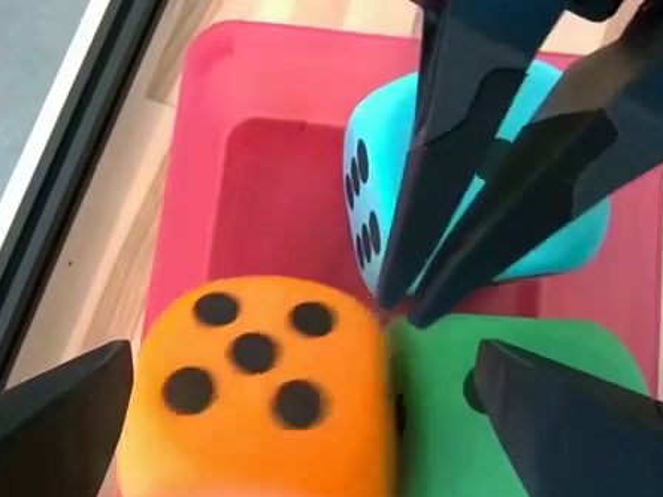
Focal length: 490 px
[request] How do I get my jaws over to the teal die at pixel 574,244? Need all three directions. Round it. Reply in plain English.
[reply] You'd move 0.09 m to the right, 0.01 m up and 0.06 m forward.
